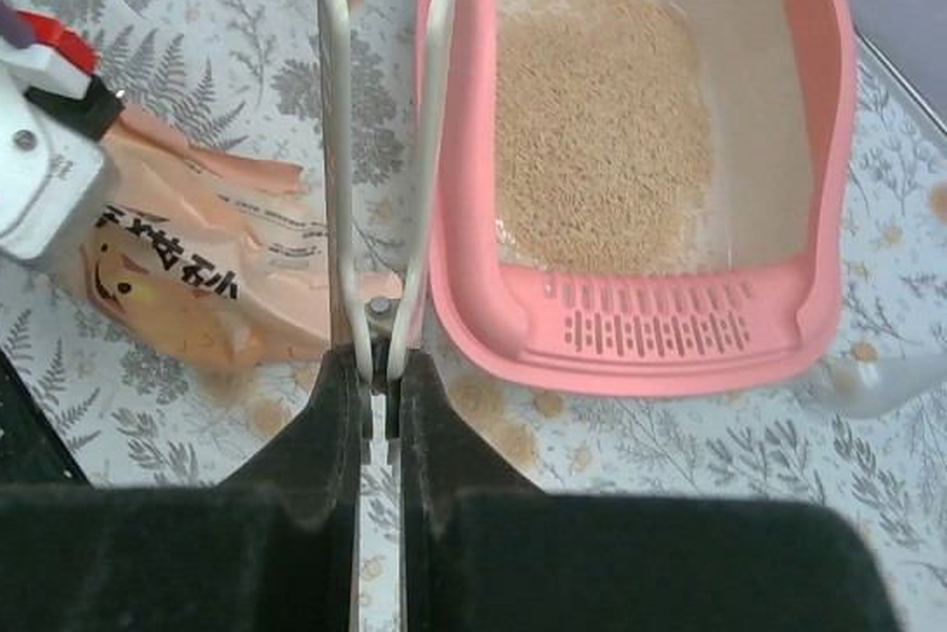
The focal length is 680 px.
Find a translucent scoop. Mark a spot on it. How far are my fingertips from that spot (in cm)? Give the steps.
Where the fingertips would meet: at (386, 366), depth ≈ 14.9 cm
Translucent scoop: at (845, 388), depth ≈ 48.1 cm
Forward = object depth - fingertip depth = 48.1 - 14.9 = 33.2 cm
Right of the fingertips ≈ 32.4 cm
Down from the fingertips ≈ 5.9 cm
Distance = √(forward² + right² + down²) = √(33.2² + 32.4² + 5.9²) = 46.8 cm
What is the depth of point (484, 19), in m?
0.384
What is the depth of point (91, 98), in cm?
19.5
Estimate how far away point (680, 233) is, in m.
0.530
